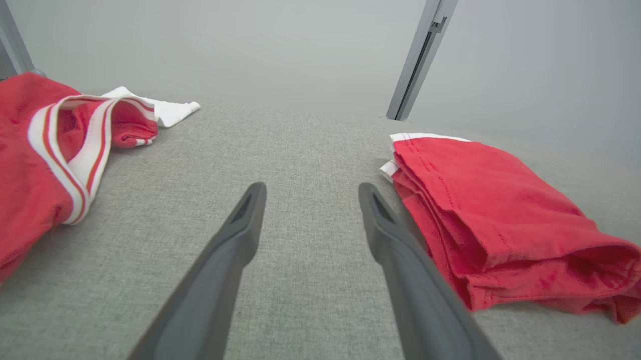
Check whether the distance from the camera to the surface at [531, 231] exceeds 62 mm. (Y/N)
Y
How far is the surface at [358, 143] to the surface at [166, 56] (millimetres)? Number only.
587
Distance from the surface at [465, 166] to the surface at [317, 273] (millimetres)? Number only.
147
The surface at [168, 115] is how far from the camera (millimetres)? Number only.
284
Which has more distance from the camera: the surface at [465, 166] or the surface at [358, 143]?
surface at [358, 143]
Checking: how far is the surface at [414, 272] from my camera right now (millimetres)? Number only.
66
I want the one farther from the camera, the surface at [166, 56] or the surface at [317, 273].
surface at [166, 56]
